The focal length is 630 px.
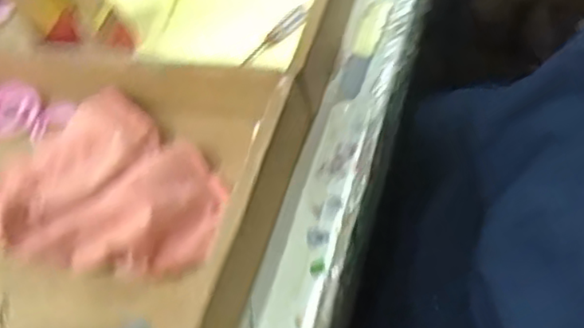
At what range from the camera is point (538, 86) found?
562mm

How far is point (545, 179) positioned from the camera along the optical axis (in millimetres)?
449

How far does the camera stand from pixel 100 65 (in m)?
0.525

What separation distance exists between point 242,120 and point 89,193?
124 millimetres

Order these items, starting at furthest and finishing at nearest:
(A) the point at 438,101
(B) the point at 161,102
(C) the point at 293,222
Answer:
(A) the point at 438,101 → (B) the point at 161,102 → (C) the point at 293,222

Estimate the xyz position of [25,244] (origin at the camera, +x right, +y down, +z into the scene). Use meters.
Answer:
(-0.176, 0.055, 0.455)

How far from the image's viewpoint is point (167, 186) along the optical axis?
46.5 cm

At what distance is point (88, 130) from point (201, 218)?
0.123m

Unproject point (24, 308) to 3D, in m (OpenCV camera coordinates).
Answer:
(-0.182, 0.101, 0.463)

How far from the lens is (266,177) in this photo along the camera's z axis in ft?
1.451

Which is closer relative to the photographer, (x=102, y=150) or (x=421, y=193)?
(x=102, y=150)

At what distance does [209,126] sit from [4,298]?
0.619ft

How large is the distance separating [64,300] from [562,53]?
465 millimetres

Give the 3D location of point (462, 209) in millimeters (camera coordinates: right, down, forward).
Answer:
(154, 41, 557)

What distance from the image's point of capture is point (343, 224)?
0.448 metres

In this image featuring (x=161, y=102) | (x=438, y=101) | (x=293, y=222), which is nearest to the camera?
(x=293, y=222)

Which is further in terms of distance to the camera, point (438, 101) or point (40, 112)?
point (438, 101)

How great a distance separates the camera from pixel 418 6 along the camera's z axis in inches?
22.95

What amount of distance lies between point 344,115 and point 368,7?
12.6 centimetres

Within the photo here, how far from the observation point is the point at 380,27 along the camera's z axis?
22.35 inches

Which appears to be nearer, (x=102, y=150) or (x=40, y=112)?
(x=102, y=150)

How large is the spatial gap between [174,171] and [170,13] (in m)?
0.207

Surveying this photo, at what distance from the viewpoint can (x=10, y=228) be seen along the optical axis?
464 mm
